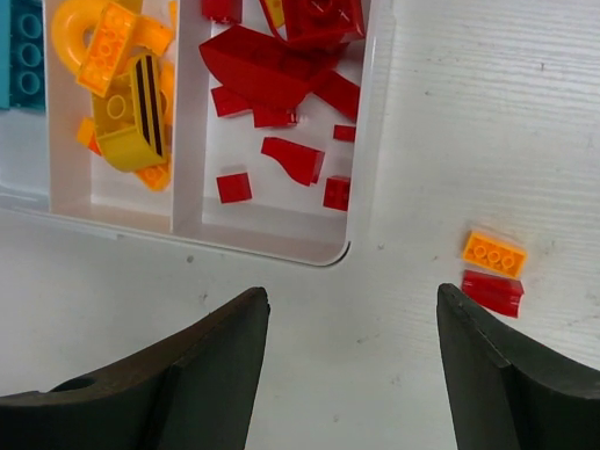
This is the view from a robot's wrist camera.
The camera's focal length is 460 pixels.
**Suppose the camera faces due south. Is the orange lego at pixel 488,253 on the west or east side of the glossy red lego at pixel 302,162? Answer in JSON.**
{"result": "west"}

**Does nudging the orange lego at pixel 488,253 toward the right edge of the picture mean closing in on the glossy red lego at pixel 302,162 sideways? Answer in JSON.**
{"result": "no"}

